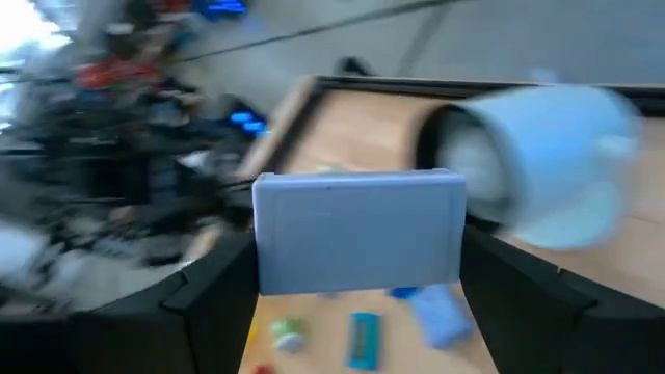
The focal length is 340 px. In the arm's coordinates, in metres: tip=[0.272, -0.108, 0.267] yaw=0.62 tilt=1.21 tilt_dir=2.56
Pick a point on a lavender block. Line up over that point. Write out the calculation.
Lavender block: at (357, 231)
Spot straight below the gripper: (363, 242)
Gap right in the image ≈ 0.006 m
Gap up in the image ≈ -0.003 m
Image right, in the arm's axes = (cos(yaw), sin(yaw)) = (cos(0.62), sin(0.62)) = (0.814, 0.581)
Image up, in the arm's axes = (-sin(yaw), cos(yaw)) = (-0.581, 0.814)
Move = gap right * image right + gap up * image up = 0.006 * (0.814, 0.581) + (-0.003) * (-0.581, 0.814) = (0.007, 0.001) m
New position = tip + move = (0.272, -0.108) + (0.007, 0.001) = (0.279, -0.107) m
Distance to move = sqrt(0.007^2 + 0.001^2) = 0.007 m
Lined up to begin with (within 0.02 m)? 0.007 < 0.02, so yes
